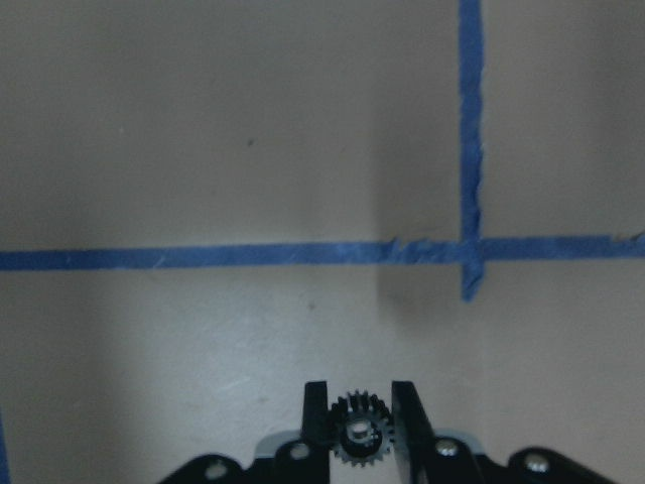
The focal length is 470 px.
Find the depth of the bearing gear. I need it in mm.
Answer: 154
